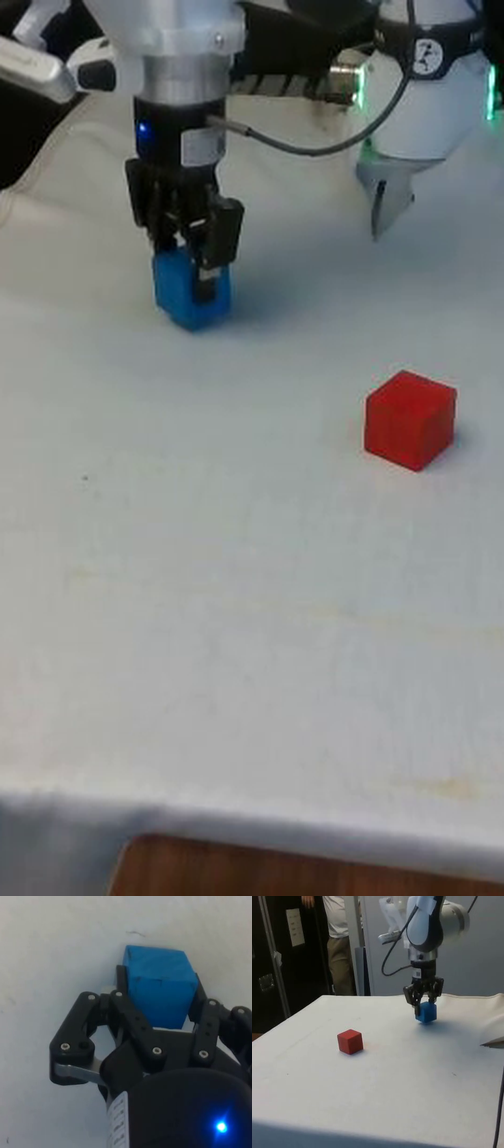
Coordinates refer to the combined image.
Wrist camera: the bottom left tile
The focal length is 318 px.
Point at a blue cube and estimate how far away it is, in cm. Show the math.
Position in the image: (160, 983)
Edges: (127, 984), (195, 991)
Size in pixels = √((195 − 127)² + (991 − 984)²) = 68 px
Physical size ≈ 4.6 cm
Depth = focal length × physical size / size in pixels = 318 × 4.6 / 68 = 21.5 cm
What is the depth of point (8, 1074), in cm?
36.2
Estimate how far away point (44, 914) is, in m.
0.25
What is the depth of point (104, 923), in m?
0.26
